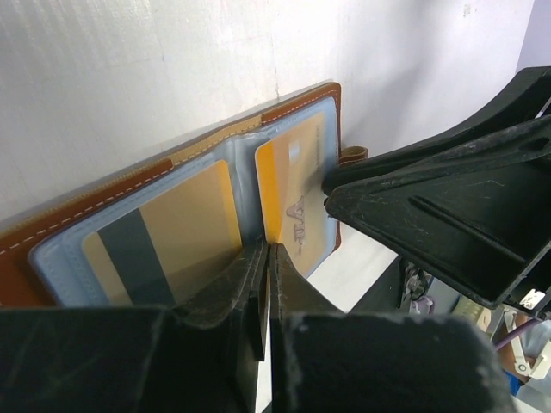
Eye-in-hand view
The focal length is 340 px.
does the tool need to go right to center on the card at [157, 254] No
